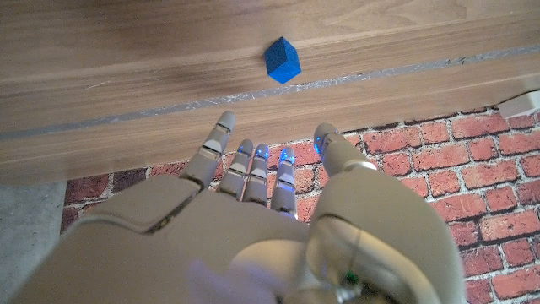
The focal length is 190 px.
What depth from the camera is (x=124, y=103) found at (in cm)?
22.9

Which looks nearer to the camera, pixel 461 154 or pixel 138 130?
pixel 138 130

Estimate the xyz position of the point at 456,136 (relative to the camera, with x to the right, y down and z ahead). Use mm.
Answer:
(554, -62, 569)

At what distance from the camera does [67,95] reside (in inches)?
7.75

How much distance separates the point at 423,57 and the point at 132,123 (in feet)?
1.39

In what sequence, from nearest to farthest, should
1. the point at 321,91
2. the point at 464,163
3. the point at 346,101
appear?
the point at 321,91, the point at 346,101, the point at 464,163

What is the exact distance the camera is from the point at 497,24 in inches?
8.83

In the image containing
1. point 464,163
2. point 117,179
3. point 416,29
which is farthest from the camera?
point 464,163

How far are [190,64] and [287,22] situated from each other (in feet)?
0.34

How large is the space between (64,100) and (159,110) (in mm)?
88

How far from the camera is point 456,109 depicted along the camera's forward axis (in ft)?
1.78

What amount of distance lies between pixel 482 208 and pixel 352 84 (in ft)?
1.92

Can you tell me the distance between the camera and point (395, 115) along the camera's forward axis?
485mm

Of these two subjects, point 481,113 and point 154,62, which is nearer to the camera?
point 154,62

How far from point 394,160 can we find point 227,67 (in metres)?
0.53

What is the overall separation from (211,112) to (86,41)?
15.3 centimetres

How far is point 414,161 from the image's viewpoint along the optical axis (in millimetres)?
546

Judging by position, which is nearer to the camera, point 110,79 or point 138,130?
point 110,79

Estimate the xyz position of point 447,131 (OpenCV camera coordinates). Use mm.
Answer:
(529, -77, 569)

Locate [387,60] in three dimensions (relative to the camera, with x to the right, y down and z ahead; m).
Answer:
(0.153, -0.121, 0.250)

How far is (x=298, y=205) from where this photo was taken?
0.50 m

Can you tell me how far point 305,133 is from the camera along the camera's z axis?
489 millimetres

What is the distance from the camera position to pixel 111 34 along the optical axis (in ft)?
0.47
